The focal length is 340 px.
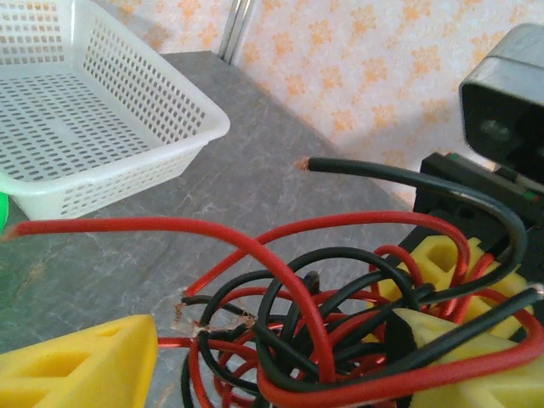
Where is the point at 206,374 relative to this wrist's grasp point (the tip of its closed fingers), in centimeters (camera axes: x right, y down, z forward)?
(-6.0, 12.6, 22.0)

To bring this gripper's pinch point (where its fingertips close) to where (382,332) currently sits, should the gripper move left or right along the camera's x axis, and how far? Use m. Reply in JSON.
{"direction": "right", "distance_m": 0.032}

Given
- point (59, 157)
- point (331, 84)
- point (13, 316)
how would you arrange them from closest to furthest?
1. point (13, 316)
2. point (59, 157)
3. point (331, 84)

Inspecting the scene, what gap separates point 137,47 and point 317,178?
13.94 inches

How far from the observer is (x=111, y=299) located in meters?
0.33

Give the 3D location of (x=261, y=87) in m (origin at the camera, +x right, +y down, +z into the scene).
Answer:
(-0.016, -0.292, 0.834)

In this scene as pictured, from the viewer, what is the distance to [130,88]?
1.622 feet

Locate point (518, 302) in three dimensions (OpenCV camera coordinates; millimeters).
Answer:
(53, 21, 70)

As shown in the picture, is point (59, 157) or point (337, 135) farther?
point (337, 135)

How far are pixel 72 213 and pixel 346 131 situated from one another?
1.890ft

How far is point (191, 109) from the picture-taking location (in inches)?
17.57

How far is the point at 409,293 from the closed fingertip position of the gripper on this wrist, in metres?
0.04

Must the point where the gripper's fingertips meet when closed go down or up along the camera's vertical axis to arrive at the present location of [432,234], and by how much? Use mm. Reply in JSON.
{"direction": "up", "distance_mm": 23}

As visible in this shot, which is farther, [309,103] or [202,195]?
[309,103]

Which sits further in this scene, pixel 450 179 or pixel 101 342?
pixel 450 179

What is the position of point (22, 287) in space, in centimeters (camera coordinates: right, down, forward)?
(-22.4, 7.6, 30.2)

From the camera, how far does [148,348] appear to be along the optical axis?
0.09 meters

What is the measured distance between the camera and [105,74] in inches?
20.15

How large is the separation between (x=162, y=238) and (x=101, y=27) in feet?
1.12

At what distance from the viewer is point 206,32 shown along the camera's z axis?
0.76m

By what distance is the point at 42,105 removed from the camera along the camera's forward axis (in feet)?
1.49

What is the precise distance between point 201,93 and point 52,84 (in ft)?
0.79

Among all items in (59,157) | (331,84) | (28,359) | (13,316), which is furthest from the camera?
(331,84)

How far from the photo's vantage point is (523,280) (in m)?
0.12

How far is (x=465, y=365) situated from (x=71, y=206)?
0.35 m

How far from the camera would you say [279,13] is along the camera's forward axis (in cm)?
72.9

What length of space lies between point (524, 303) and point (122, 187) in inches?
14.58
